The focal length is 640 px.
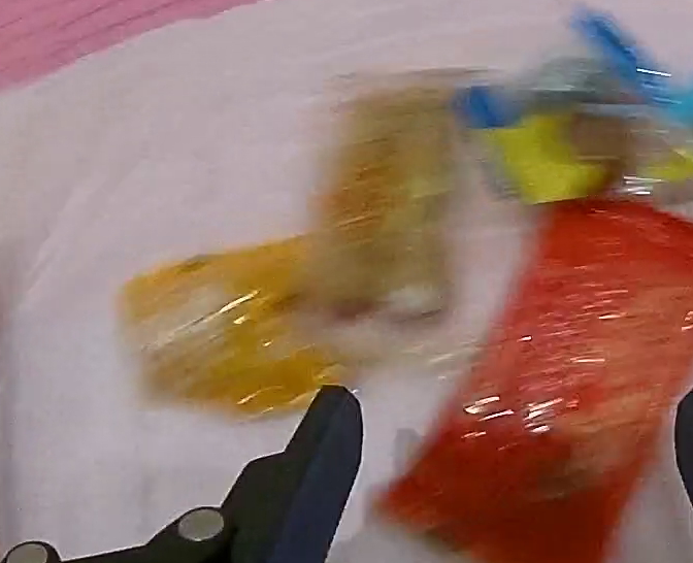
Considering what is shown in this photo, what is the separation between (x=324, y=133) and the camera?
24.4cm

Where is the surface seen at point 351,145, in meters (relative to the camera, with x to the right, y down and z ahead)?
(0.001, -0.046, 0.214)

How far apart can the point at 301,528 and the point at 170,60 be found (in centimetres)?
25.6

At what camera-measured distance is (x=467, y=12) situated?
24.1cm

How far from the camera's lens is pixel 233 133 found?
0.845 feet

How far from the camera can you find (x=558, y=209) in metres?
0.192

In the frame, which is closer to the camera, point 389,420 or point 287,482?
point 287,482

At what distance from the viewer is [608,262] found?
17.9 cm

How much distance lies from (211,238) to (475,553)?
5.87 inches

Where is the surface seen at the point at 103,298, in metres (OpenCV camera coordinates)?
(-0.101, 0.008, 0.249)

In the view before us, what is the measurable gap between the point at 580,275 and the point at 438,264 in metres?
0.044

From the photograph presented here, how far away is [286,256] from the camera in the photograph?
0.720 ft

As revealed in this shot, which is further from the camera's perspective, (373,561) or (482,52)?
(482,52)

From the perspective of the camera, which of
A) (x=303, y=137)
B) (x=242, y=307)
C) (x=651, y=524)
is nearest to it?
(x=651, y=524)

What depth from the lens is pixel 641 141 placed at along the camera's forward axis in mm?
189

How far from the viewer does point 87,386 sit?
0.773 feet

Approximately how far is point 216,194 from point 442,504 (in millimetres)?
148

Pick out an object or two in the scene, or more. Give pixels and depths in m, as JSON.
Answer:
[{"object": "tan packet", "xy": [388, 196], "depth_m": 0.200}, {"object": "orange packet", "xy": [223, 330], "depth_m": 0.214}, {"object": "red packet", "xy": [573, 402], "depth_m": 0.167}]
